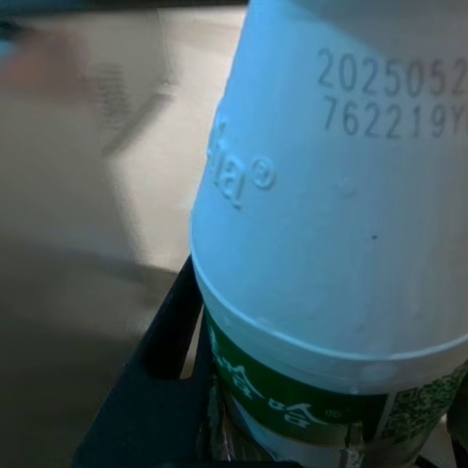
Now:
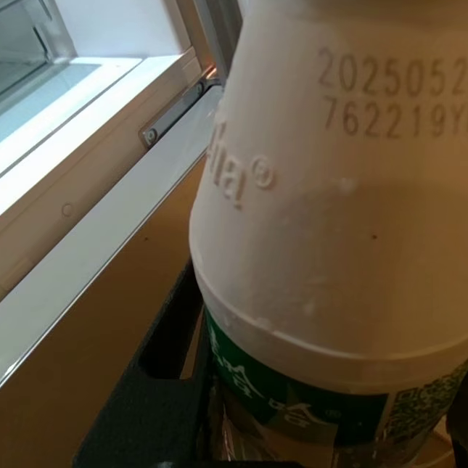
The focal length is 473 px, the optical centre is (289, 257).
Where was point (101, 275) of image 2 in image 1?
out of view
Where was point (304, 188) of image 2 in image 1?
moved
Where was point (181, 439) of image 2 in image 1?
on the gripper
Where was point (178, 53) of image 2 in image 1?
out of view
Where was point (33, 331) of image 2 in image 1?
out of view
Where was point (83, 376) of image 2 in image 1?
out of view
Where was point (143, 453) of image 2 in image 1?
on the gripper
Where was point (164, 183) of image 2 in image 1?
out of view
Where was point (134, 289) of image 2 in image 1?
out of view
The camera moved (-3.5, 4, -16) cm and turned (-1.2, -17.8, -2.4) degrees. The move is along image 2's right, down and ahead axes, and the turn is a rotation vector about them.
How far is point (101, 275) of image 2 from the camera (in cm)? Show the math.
In image 1: out of view, so can't triangulate
Estimated depth ≈ 32.4 cm
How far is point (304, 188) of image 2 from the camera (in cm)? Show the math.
In image 1: it moved, so can't triangulate
Estimated depth ≈ 6.1 cm
